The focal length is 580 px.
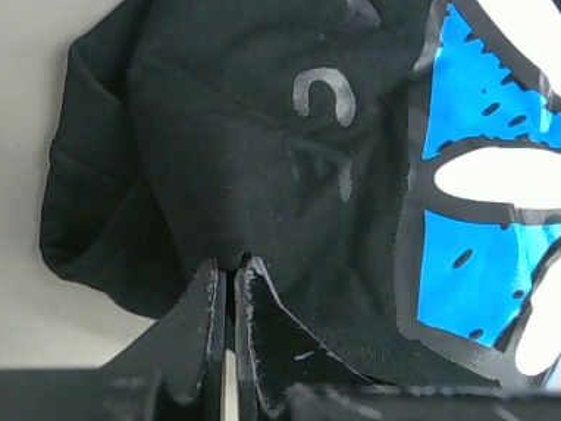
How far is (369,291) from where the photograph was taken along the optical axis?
0.18 m

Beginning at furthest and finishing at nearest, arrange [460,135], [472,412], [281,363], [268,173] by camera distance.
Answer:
1. [460,135]
2. [268,173]
3. [281,363]
4. [472,412]

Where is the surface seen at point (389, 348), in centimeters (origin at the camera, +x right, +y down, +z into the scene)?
(3.2, 4.1, 17.5)

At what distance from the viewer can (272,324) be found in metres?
0.10

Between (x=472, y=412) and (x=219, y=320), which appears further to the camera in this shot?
(x=219, y=320)

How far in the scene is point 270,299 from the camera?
113mm

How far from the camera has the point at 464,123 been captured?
0.21 m

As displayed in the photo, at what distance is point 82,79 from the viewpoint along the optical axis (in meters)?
0.19

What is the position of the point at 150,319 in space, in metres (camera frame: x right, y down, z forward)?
(-0.048, 0.040, 0.209)

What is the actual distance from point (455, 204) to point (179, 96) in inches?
3.92

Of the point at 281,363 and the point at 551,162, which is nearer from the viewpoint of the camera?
the point at 281,363

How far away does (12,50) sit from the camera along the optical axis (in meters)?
0.19

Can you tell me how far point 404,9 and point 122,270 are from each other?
139mm

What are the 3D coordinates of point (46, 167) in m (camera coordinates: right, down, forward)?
(-0.083, -0.015, 0.197)

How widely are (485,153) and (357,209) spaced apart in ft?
0.17

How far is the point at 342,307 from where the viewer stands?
0.18 metres

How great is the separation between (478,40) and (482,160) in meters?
0.05

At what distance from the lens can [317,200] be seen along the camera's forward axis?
19.2cm

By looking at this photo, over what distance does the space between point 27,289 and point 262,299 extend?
122 mm

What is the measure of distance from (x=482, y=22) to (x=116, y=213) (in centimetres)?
14.8

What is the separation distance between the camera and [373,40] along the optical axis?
8.30 inches

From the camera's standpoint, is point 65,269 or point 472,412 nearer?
point 472,412

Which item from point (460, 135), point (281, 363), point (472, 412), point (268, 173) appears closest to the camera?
point (472, 412)
